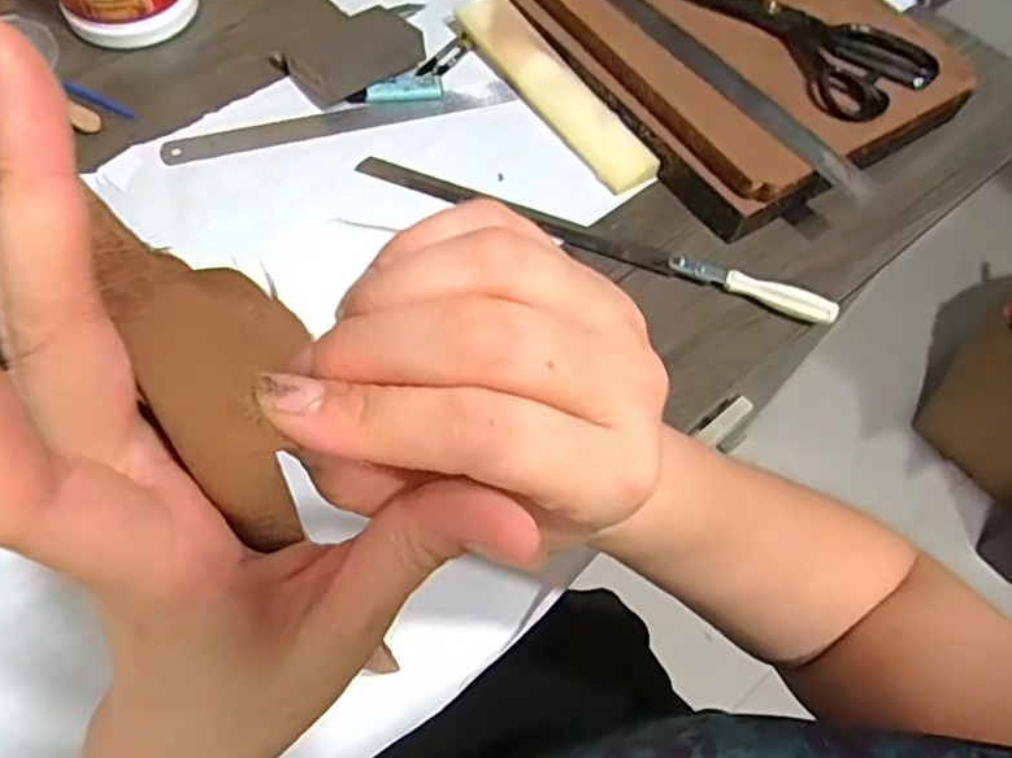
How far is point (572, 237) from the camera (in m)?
0.539
